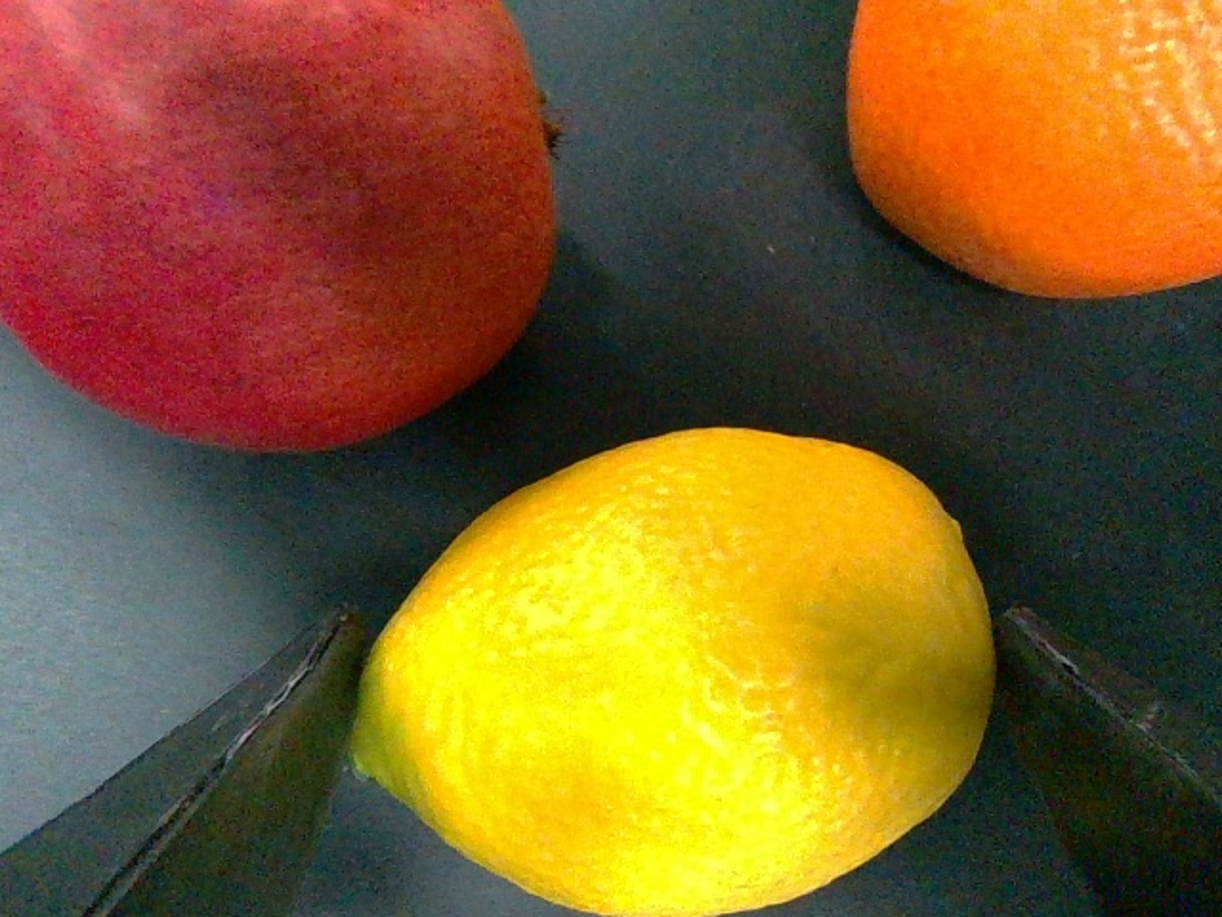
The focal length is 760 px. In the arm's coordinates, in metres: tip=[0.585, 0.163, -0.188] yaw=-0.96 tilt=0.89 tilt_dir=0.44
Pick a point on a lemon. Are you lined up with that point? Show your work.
Lemon: pixel (678, 669)
Going straight down, the gripper lands at: (671, 638)
Error right in the picture ≈ -0.005 m
Error up in the picture ≈ -0.006 m
Picture right, in the arm's axes = (cos(yaw), sin(yaw)) = (cos(-0.96), sin(-0.96)) = (0.574, -0.819)
Picture up, in the arm's axes = (-sin(yaw), cos(yaw)) = (0.819, 0.574)
Move = error right × picture right + error up × picture up = -0.005 × (0.574, -0.819) + (-0.006) × (0.819, 0.574) = (-0.008, 0.001) m
Target = tip + move = (0.585, 0.163) + (-0.008, 0.001) = (0.577, 0.164) m
Distance to move = √((-0.008)² + 0.001²) = 0.008 m
Lined up (within 0.02 m)? 0.008 < 0.02, so yes
